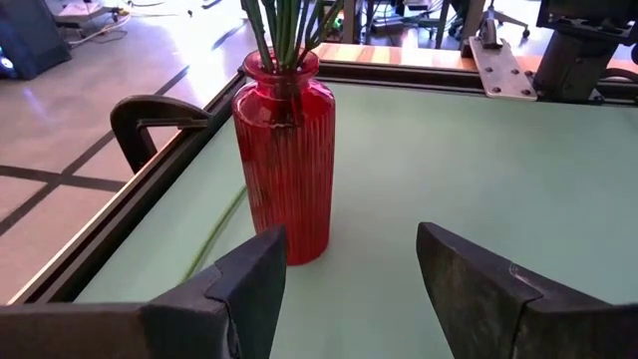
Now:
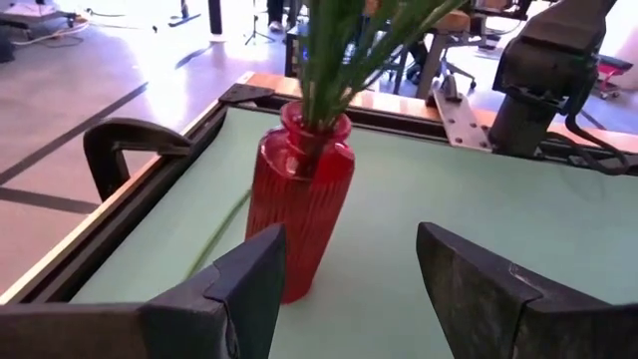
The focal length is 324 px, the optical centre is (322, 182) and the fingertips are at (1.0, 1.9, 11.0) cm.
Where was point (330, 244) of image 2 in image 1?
[335, 196]
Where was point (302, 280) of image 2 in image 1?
[314, 239]
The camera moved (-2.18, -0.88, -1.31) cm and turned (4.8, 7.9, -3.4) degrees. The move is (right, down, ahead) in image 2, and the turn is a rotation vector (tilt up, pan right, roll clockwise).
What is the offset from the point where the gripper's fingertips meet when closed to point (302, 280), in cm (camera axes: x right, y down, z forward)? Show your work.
In image 1: (314, 239)
Lens distortion: small
With the camera's turn undone = (314, 239) rotated by (-4.8, -7.9, 3.4) degrees = (264, 267)
Shift in x = 264 - 302 = -38 px
Pixels from centre = 264 - 322 = -58 px
Depth = (focal length * move right - pixels from centre * move ahead) / shift = (324 * (-2.18) - (-58) * (-1.31)) / (-38) = (-706.32 - 75.98) / (-38) = -782.3 / (-38) = 20.6 cm
Right of the camera = (x - centre x) * depth / focal length = (302 - 322) * 20.6 / 324 = -1.3 cm
Down from the camera = (y - centre y) * depth / focal length = (280 - 182) * 20.6 / 324 = 6.2 cm
Offset = (right, down, depth) - fingertips = (-1.3, 6.2, 20.6) - (1.0, 1.9, 11.0) = (-2.3, 4.3, 9.6) cm
Would closing now pinch that exact spot? no
